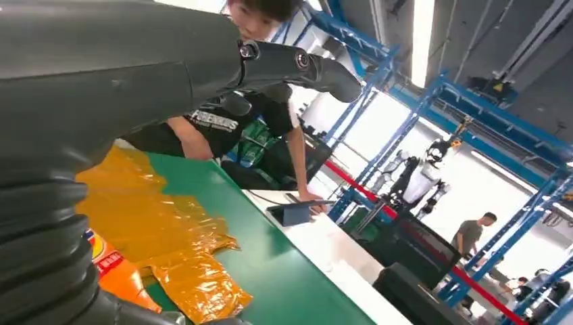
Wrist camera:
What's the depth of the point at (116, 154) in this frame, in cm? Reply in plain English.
I'd say 58.0 centimeters.

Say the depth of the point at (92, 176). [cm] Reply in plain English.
48.2 centimeters or so.

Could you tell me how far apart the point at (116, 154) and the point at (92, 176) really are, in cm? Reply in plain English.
Around 10.7 centimeters, point to point.

